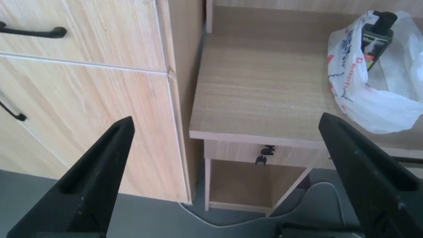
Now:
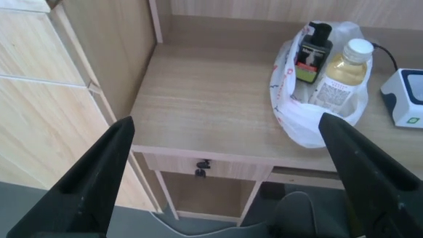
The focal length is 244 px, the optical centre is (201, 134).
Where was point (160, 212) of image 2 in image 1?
[190, 203]
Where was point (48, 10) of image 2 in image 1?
out of view
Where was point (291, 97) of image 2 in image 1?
[366, 84]
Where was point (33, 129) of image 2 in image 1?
[90, 118]
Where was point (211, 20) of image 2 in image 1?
[254, 11]
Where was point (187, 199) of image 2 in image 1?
[219, 190]
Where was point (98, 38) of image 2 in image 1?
[179, 25]
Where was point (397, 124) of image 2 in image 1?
out of view
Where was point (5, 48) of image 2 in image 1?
[95, 34]
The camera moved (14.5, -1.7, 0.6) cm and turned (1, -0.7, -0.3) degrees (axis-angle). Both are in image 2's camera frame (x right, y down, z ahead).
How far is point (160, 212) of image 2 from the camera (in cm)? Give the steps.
Match in image 1: (190, 203)
Lens distortion: small
Corrected for the turn = (190, 203) rotated by (-1, 0.7, 0.3) degrees = (193, 208)
Shift in x = 193 - 160 = 33 px
Pixels from centre = 193 - 201 = -8 px
Depth = (focal length × move right - pixels from centre × move ahead) / shift = (244 × 14.5 - (-8) × 0.6) / 33 = (3538 - (-4.8)) / 33 = 3542.8 / 33 = 107.4 cm
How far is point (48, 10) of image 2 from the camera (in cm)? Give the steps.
Match in image 1: out of view, so can't triangulate
Depth by eye ≈ 30.8 cm
